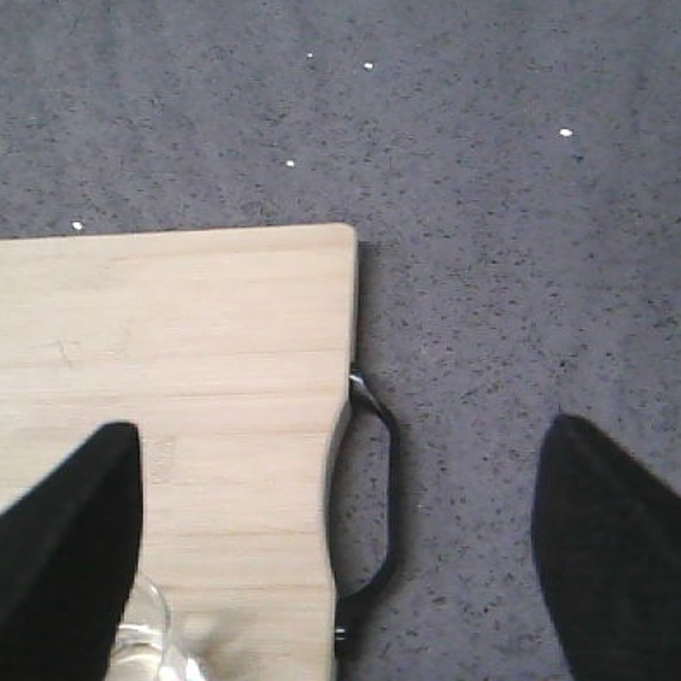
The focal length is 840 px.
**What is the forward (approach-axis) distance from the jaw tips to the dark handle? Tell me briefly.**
Around 0.13 meters forward.

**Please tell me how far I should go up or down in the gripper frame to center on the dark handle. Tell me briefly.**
Around 0.14 meters down, I think.

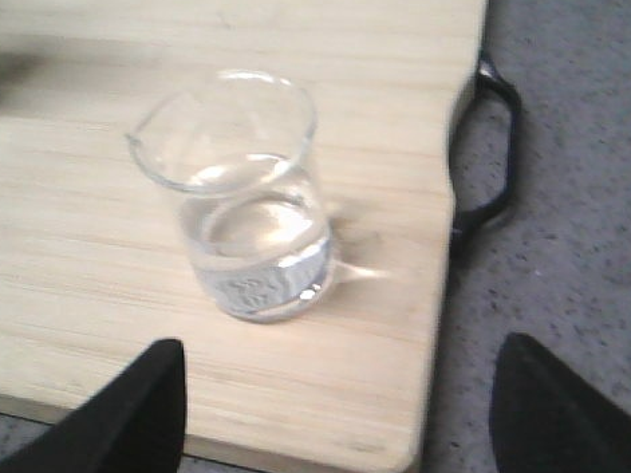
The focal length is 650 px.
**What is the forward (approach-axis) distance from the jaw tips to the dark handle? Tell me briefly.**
Around 0.19 meters forward.

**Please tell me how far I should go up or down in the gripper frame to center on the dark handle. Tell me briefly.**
Around 0.02 meters up, I think.

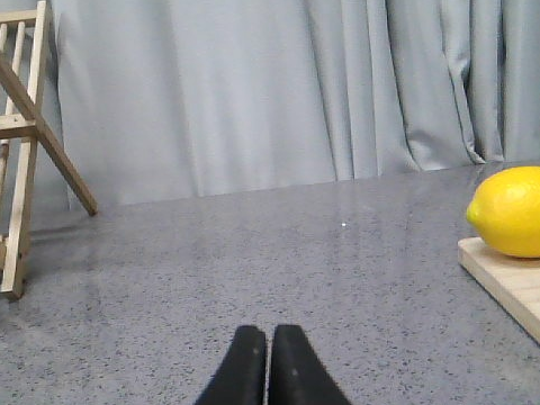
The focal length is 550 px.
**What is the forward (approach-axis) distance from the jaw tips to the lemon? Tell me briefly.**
Around 0.24 meters forward.

